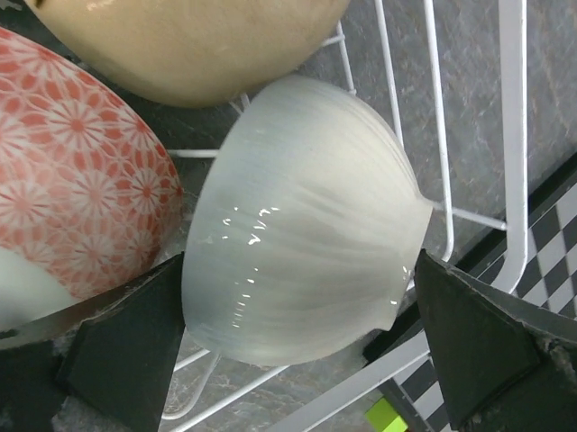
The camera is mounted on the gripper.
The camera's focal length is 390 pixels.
* **point (462, 130) range from camera:** 0.291 m
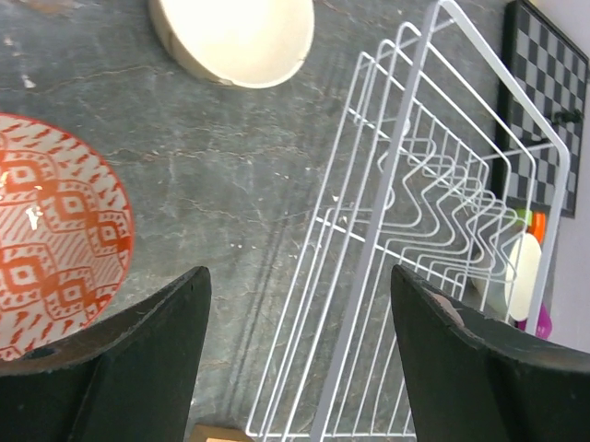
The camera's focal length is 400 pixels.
* **point (88, 230) range from camera:** 0.238 m
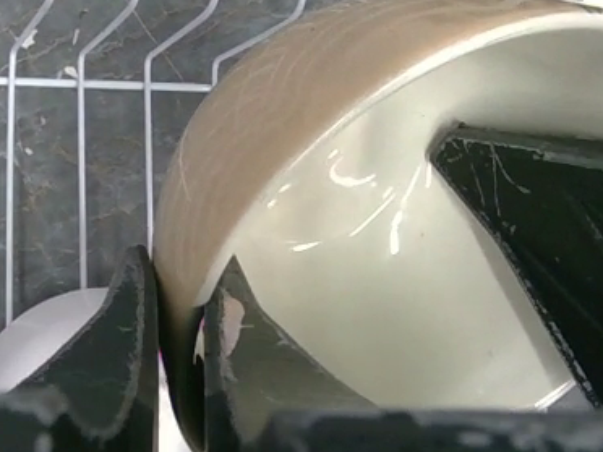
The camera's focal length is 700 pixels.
* **point (545, 331) range from camera:** 0.178 m
